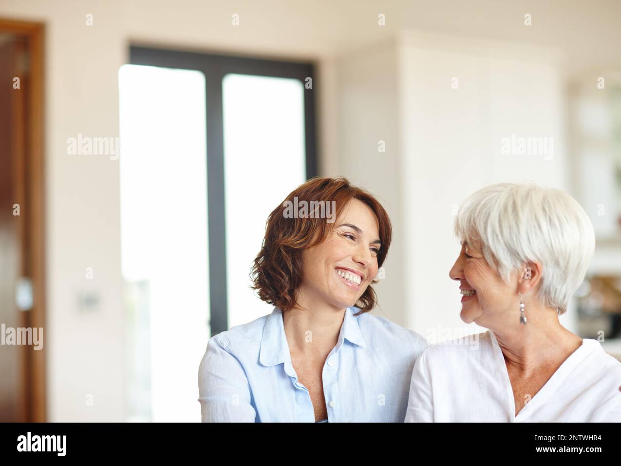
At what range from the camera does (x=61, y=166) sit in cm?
255

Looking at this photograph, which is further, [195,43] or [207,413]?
[195,43]

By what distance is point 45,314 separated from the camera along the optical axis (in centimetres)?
249

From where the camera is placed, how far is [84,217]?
256 cm

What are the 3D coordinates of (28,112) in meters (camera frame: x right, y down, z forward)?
(-1.10, -0.47, 2.58)

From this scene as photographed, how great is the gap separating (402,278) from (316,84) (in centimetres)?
104

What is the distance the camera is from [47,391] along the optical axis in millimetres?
2475

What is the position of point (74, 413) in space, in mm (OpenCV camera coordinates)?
(-877, 671, 2471)

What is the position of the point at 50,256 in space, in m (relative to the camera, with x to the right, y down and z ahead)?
(-0.98, 0.09, 2.51)

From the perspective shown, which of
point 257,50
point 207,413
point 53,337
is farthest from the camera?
point 257,50

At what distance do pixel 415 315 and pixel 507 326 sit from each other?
1.65 metres

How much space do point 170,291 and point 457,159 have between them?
53.5 inches

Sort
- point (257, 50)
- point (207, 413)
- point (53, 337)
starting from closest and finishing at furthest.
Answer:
point (207, 413), point (53, 337), point (257, 50)

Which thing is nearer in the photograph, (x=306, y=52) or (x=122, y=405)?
(x=122, y=405)

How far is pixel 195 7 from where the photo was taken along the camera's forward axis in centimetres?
286

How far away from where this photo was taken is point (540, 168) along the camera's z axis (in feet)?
9.97

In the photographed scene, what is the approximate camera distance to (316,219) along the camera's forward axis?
4.29ft

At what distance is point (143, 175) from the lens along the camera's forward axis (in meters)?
2.85

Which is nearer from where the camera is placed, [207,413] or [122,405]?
[207,413]

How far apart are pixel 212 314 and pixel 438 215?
3.47 feet

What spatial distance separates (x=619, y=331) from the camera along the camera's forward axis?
326cm

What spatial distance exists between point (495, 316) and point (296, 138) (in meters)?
2.19
